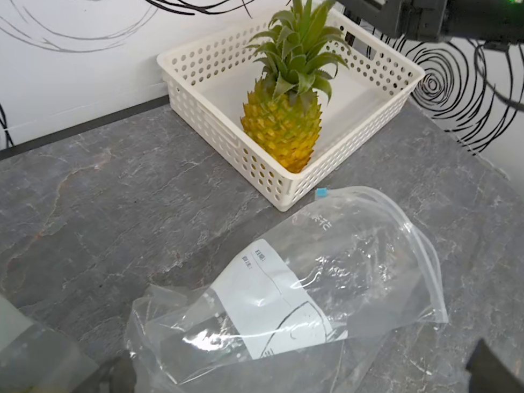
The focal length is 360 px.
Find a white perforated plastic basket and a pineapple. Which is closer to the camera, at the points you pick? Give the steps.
White perforated plastic basket: pixel (212, 69), depth ≈ 56.1 cm
Pineapple: pixel (281, 121), depth ≈ 41.1 cm
Depths: 41.1 < 56.1
Answer: pineapple
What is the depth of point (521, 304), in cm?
45.9
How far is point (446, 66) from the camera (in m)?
0.66
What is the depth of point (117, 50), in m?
0.48
